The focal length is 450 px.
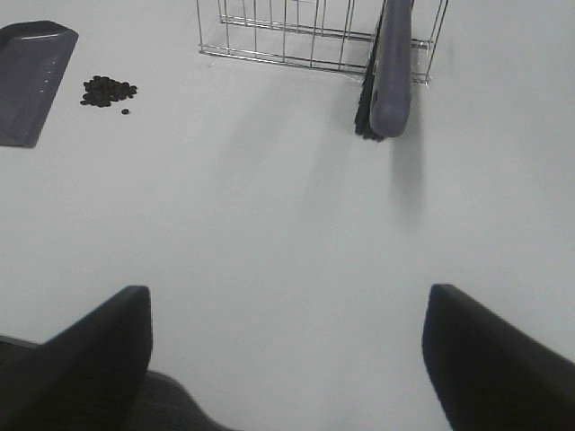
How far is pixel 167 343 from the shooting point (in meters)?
0.344

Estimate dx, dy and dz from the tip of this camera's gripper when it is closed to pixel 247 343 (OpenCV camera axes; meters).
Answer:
(-0.031, 0.079, 0.225)

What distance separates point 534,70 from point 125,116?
50.1 cm

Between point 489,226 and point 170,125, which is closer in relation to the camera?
point 489,226

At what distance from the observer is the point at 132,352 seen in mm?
105

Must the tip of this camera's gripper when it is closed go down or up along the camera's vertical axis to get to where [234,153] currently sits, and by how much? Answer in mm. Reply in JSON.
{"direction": "up", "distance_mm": 80}

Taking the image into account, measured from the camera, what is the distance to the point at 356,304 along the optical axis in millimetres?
367

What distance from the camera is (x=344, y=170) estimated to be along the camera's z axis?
459mm

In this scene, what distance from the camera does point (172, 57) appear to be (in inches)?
22.58

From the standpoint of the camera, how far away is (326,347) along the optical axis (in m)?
0.344

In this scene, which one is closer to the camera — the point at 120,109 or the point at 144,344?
the point at 144,344

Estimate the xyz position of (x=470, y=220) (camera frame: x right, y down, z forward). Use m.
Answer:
(0.171, 0.019, 0.423)

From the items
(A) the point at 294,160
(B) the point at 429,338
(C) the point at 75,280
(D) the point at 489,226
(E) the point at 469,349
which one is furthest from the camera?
(A) the point at 294,160

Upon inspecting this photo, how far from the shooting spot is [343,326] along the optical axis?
0.355 m

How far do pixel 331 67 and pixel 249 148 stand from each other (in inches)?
6.96

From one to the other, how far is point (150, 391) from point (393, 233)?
0.238 metres

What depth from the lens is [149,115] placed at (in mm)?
504

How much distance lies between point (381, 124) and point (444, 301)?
234mm

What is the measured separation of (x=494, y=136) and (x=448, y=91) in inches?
3.33

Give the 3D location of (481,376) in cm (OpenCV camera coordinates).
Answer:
(3.9, 3.6, 9.2)

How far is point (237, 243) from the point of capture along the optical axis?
1.313ft

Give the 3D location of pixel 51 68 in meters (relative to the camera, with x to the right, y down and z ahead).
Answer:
(-0.284, -0.158, 0.546)

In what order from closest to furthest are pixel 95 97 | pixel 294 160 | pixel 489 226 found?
pixel 489 226 → pixel 294 160 → pixel 95 97

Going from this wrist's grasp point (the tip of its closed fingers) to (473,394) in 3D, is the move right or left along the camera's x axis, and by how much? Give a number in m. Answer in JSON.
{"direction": "right", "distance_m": 0.039}

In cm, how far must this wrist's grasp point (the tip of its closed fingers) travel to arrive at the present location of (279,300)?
25.3

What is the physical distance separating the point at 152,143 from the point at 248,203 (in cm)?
13.2

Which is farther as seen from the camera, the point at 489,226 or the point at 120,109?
the point at 120,109
